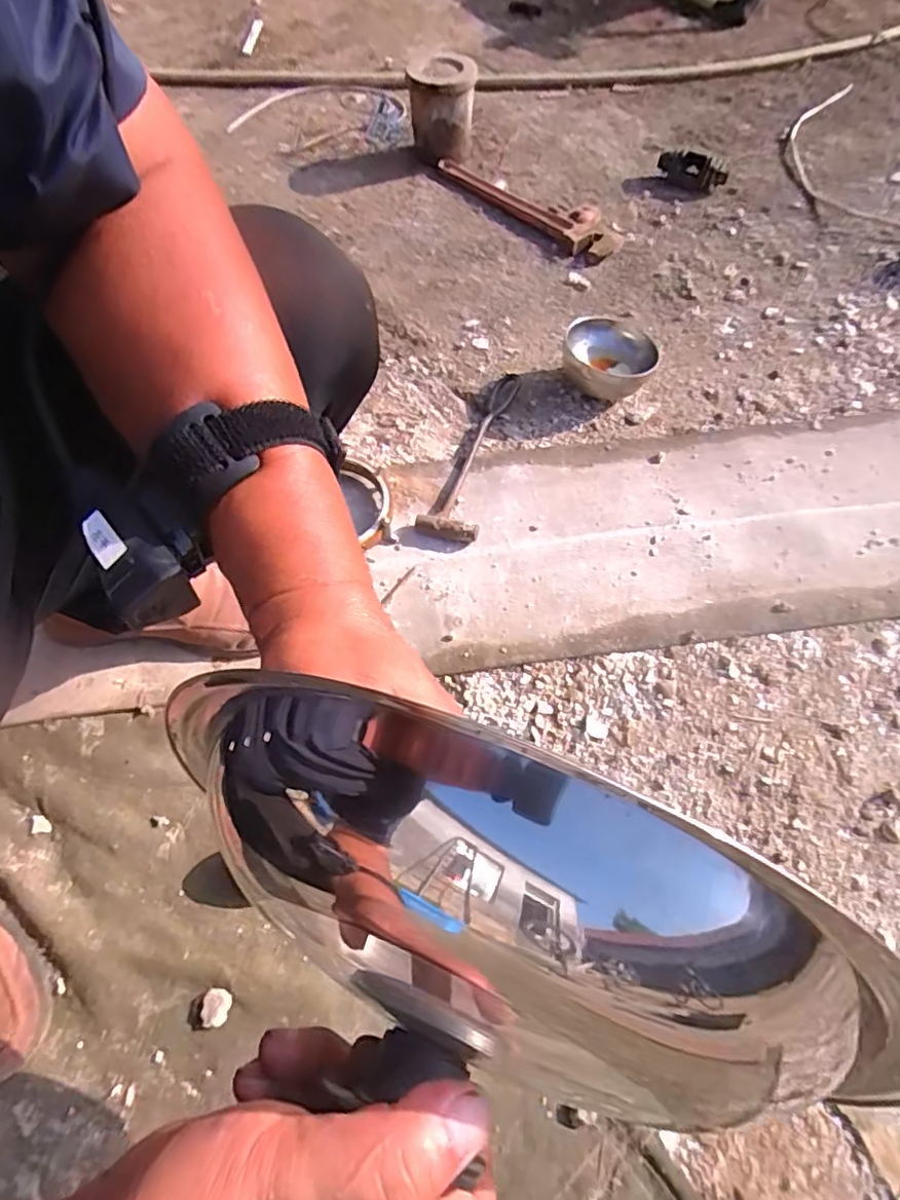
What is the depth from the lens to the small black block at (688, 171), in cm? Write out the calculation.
Opposite edges: (657, 162), (727, 179)
Real span across the line of sight ≈ 13.3 cm
Span in pixels = √((727 - 657)² + (179 - 162)²) = 72 px
Focal length ≈ 590 px
Distance from the camera = focal length · real span / span in pixels = 590 · 13.3 / 72 = 109.0 cm
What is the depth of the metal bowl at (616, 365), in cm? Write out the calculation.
Opposite edges: (561, 358), (660, 358)
Real span across the line of sight ≈ 13.8 cm
Span in pixels = 660 - 561 = 99 px
Distance from the camera = focal length · real span / span in pixels = 590 · 13.8 / 99 = 82.2 cm
